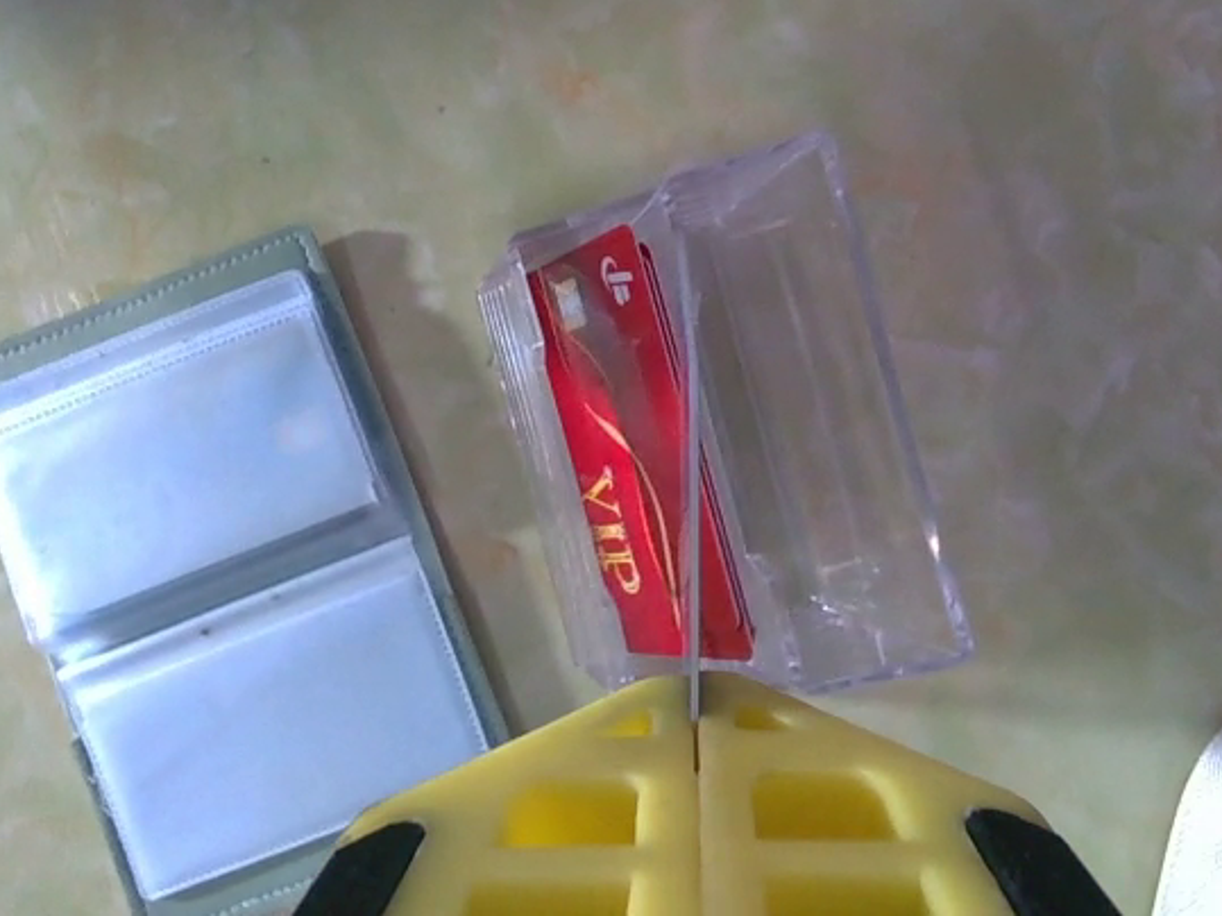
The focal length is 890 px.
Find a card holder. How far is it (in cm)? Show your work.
Position in the image: (472, 669)
Opposite edges: (46, 659), (428, 515)
Size in the image = √((428 − 46)² + (659 − 515)²) = 408 px
True size ≈ 10.1 cm
Distance from the camera = focal length × true size / size in the image = 890 × 10.1 / 408 = 22.0 cm
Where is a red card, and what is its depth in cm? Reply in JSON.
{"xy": [615, 484], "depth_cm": 19.8}
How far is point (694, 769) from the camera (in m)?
0.070
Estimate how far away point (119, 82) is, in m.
0.230
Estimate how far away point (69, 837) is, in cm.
22.6
